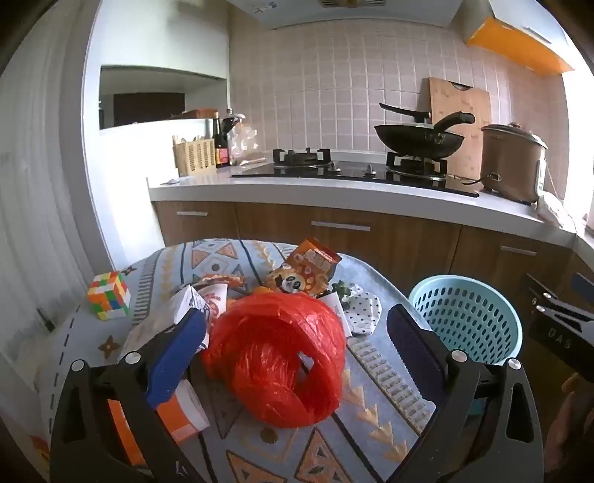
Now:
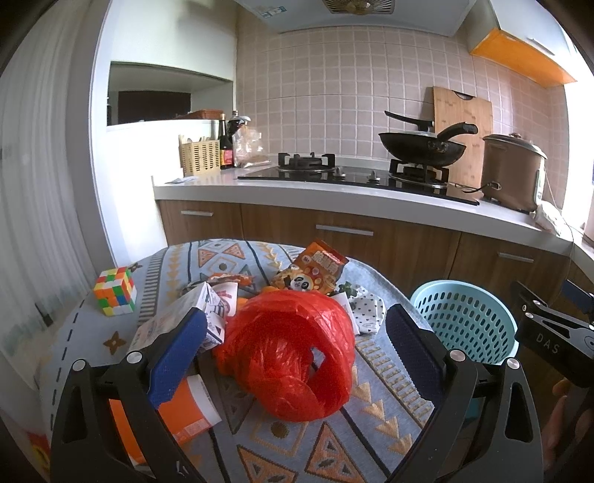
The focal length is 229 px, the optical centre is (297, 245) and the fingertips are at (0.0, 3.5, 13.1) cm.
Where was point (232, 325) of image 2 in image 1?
[217, 329]
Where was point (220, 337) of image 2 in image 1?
[205, 342]
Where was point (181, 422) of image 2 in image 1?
[170, 427]
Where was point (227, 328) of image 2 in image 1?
[212, 332]
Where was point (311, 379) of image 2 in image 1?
[300, 384]
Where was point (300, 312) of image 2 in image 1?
[282, 316]
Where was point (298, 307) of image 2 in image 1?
[280, 311]
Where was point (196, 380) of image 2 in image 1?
[184, 385]
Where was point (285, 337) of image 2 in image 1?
[270, 342]
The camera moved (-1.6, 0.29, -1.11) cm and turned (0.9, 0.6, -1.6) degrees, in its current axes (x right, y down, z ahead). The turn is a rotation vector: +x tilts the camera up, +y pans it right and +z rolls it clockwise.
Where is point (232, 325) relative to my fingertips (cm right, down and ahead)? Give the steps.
Same point in image 1: (217, 329)
Lens distortion: too large to triangulate
Depth ≈ 19.3 cm
Right of the camera ≈ -5.9 cm
Down from the camera ≈ 7.2 cm
Offset = (right, down, depth) - fingertips = (-5.9, 7.2, 19.3) - (0.0, 3.5, 13.1) = (-5.9, 3.7, 6.2) cm
Between the fingers? no
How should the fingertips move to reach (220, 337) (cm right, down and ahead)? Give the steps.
Same point in image 1: (205, 342)
Lens distortion: too large to triangulate
Depth ≈ 18.3 cm
Right of the camera ≈ -6.8 cm
Down from the camera ≈ 8.1 cm
Offset = (right, down, depth) - fingertips = (-6.8, 8.1, 18.3) - (0.0, 3.5, 13.1) = (-6.8, 4.6, 5.2) cm
Between the fingers? no
